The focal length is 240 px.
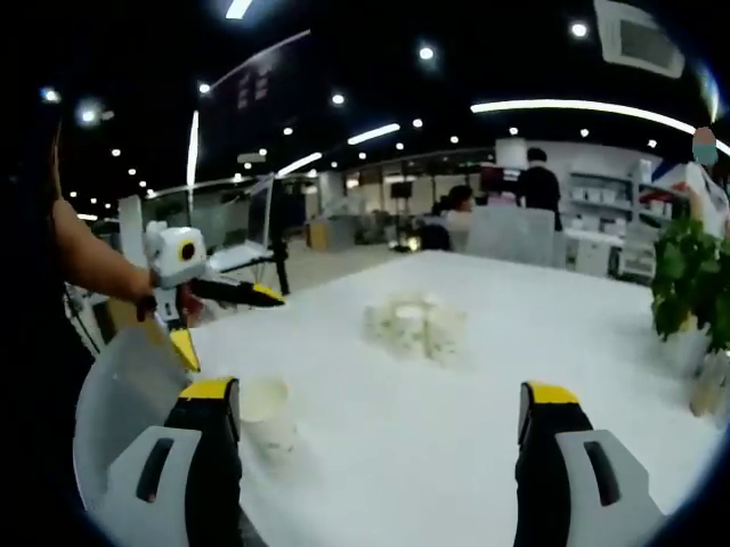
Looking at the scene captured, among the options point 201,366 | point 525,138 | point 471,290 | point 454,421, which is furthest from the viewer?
point 525,138

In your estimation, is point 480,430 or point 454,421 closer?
point 480,430

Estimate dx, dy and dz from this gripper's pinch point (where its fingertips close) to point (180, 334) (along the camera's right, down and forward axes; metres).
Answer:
(-0.197, 0.000, 0.042)

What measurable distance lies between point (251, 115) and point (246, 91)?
0.111 meters

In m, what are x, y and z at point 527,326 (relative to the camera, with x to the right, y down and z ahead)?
(0.349, 0.115, 0.468)

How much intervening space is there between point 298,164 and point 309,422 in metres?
6.379

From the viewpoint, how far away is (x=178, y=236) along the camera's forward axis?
21.1cm

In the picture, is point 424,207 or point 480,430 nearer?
point 480,430

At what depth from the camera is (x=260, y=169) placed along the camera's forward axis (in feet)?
17.559

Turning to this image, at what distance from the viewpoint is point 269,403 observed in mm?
202

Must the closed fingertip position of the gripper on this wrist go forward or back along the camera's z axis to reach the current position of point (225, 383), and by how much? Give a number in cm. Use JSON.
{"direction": "back", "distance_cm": 3.7}

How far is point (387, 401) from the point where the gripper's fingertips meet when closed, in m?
0.226

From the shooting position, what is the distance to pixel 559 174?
3.384 metres

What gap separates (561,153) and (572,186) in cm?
70.3

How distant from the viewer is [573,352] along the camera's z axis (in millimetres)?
339

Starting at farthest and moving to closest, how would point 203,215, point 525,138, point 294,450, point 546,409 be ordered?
point 203,215, point 525,138, point 294,450, point 546,409

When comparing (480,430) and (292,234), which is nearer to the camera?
(480,430)

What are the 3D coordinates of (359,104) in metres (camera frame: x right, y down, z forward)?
(-0.262, -2.850, 3.237)

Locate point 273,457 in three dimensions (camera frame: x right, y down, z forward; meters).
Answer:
(-0.118, 0.209, 0.200)

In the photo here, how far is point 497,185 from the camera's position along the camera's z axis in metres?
2.547

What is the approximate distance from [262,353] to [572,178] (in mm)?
5292

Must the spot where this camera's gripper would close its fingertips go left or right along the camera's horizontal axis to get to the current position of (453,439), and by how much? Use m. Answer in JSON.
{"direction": "right", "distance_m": 0.084}

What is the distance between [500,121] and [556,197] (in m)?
3.116

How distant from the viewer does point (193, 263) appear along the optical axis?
0.242m

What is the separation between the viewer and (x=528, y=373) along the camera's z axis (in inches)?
12.76

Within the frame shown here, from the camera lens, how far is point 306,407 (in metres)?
0.305

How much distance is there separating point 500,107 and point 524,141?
173.1 cm
